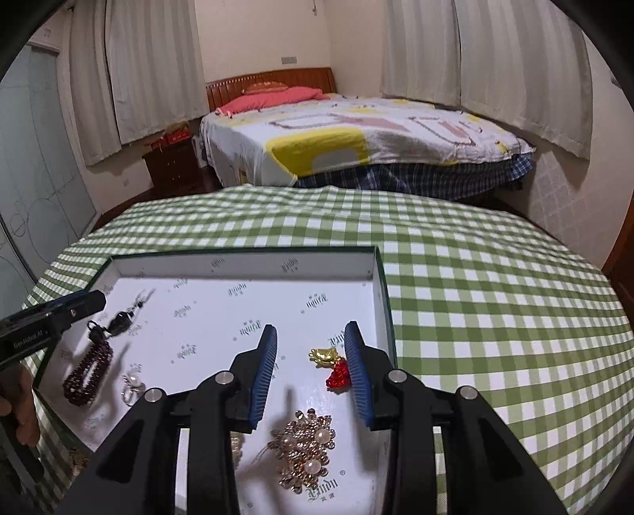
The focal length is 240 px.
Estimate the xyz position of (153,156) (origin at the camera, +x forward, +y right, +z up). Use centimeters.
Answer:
(157.0, -130.8, 97.1)

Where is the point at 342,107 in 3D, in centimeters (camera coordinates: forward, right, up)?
(87.6, 14.6, 71.5)

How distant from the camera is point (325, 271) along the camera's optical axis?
0.708ft

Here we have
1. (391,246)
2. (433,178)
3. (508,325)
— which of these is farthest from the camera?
(433,178)

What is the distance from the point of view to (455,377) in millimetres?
138

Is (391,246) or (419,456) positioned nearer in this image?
(419,456)

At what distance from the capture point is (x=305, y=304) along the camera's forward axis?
8.00 inches

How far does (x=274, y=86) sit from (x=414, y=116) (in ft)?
5.100

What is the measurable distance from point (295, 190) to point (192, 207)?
190 millimetres

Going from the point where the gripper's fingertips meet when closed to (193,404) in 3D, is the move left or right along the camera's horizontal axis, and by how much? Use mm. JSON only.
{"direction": "left", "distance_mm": 35}

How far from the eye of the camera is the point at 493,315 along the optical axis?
0.169 m

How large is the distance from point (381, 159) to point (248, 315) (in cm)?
46.8

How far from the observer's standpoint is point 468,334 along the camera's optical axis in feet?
0.532

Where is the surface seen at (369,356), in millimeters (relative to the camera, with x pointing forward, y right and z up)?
(86, 23, -32)

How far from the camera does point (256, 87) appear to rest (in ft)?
5.429

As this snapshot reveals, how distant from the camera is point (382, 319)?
0.161 m

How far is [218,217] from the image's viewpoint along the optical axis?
331mm

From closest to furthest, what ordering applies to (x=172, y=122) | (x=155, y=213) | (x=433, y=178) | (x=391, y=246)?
(x=391, y=246) → (x=155, y=213) → (x=433, y=178) → (x=172, y=122)

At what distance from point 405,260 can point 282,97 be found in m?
2.038

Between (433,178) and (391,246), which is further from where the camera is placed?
(433,178)

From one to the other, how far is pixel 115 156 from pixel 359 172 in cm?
246.4

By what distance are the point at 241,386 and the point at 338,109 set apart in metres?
1.005

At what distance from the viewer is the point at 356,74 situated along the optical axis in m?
1.803

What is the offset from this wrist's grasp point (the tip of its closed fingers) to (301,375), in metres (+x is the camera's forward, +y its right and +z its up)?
(0.027, -0.006, -0.035)

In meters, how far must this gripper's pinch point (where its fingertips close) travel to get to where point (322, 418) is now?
0.052

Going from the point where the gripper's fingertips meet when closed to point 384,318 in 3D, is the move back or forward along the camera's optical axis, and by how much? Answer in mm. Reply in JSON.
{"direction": "forward", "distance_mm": 26}
